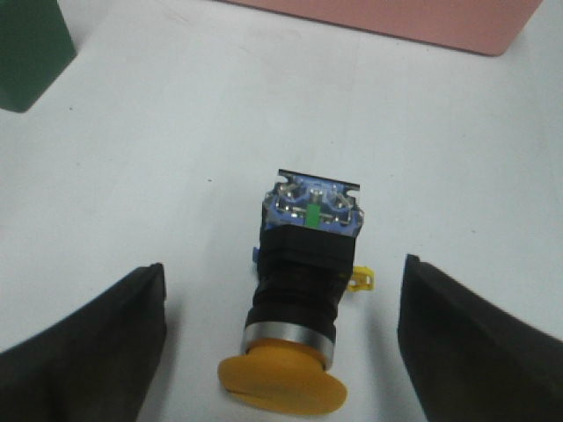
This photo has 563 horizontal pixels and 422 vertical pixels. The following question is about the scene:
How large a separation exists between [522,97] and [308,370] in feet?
0.69

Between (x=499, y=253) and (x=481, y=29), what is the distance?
0.443 feet

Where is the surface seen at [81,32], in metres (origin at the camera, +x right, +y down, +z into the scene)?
(-0.116, -0.092, 0.251)

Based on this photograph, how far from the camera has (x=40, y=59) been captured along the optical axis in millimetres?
210

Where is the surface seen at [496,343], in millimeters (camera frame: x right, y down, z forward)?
(37, 26, 75)

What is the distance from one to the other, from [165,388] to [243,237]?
2.46 inches

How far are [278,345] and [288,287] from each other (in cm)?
1.9

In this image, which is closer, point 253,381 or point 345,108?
point 253,381

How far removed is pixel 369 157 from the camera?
8.29 inches

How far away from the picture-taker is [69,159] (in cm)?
19.7

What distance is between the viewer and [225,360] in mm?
126

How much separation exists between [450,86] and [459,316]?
19.0 centimetres

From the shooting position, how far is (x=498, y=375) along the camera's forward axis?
0.244ft

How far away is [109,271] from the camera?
6.60 inches

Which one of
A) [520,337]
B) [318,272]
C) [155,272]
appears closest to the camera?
[520,337]

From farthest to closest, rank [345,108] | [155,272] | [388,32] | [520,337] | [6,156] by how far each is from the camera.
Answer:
[388,32] > [345,108] > [6,156] > [155,272] > [520,337]

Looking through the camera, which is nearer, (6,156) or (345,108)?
(6,156)

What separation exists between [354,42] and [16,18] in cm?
17.6

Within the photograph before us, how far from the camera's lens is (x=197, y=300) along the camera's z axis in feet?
0.54

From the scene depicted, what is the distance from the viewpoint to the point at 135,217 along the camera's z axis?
7.17 inches

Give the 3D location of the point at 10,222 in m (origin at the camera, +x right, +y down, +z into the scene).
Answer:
(-0.110, 0.013, 0.176)

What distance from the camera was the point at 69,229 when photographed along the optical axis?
17.7 centimetres
